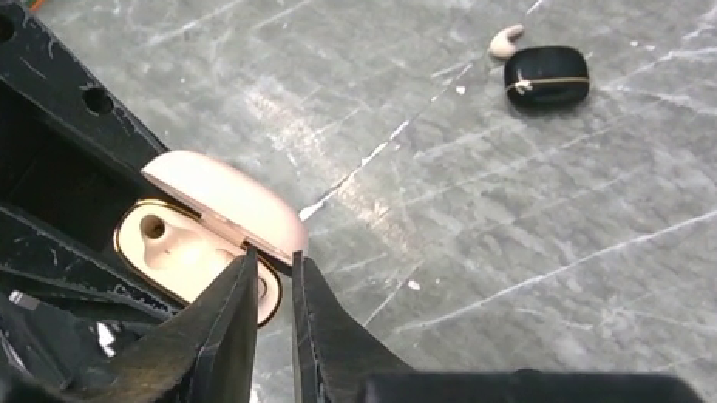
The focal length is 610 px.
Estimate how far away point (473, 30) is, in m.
0.44
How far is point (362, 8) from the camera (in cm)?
46.2
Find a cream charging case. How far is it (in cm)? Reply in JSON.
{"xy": [175, 246], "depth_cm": 18.2}
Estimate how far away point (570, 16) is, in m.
0.43
